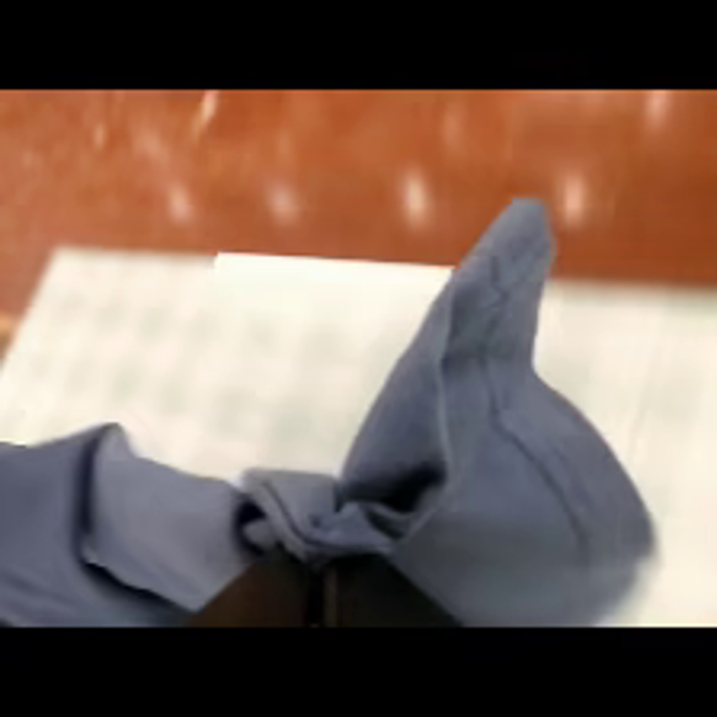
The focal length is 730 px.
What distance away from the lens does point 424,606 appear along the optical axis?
0.139 m

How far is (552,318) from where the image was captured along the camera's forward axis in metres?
0.613
